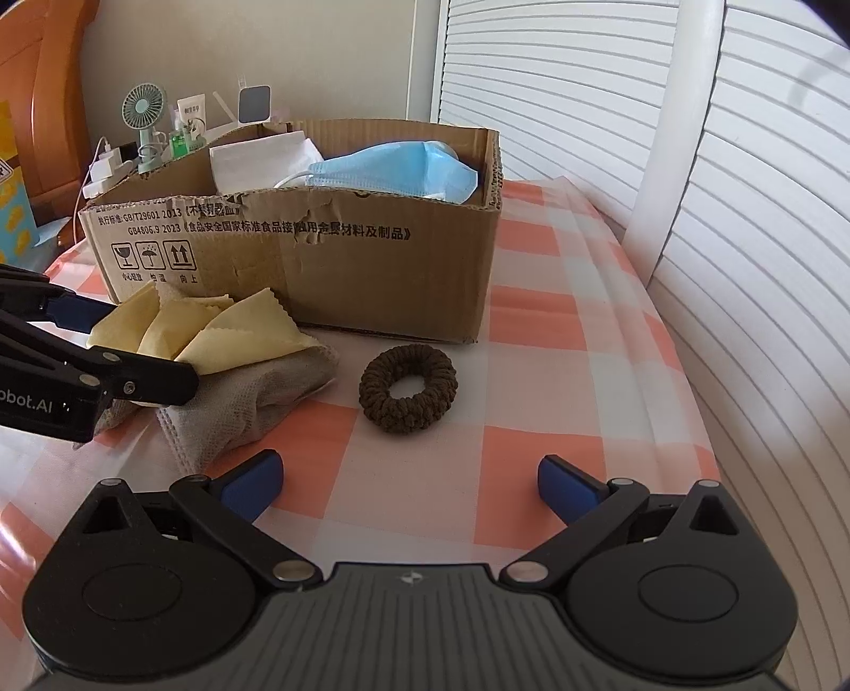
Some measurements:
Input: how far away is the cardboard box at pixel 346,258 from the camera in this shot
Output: 17.6 centimeters
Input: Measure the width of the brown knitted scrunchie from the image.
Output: 4.5 centimeters
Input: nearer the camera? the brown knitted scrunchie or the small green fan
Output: the brown knitted scrunchie
